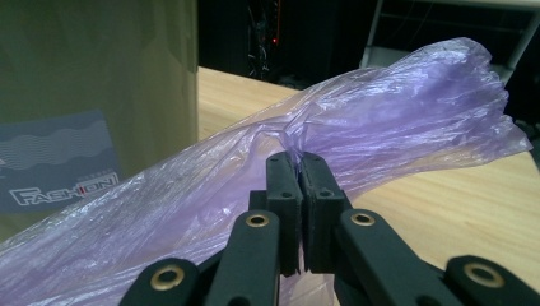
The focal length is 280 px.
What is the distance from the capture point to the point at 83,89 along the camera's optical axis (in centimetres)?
12.7

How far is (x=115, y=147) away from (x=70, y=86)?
0.132ft

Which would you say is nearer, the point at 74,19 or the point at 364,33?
the point at 74,19

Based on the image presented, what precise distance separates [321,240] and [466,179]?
0.961 feet

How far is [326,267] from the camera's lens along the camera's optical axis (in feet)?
0.250

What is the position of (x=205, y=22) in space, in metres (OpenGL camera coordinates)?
(-0.367, 0.753, -1.591)

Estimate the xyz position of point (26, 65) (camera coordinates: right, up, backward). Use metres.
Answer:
(-0.095, 0.034, -0.108)

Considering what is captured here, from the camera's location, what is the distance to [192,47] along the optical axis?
0.178m

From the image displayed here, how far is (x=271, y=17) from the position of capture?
1.949 metres

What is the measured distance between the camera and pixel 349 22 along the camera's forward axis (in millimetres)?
1683

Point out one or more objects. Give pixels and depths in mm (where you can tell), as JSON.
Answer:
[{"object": "purple film", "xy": [394, 120]}, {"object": "grey label", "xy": [57, 158], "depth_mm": 136}]

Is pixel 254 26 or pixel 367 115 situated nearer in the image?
pixel 367 115

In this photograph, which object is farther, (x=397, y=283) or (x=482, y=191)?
(x=482, y=191)

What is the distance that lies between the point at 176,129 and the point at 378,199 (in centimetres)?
19.2

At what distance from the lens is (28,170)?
132 mm

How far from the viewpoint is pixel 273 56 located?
205.3 cm

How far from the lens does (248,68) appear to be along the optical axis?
5.807ft

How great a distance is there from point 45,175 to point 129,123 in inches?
1.84
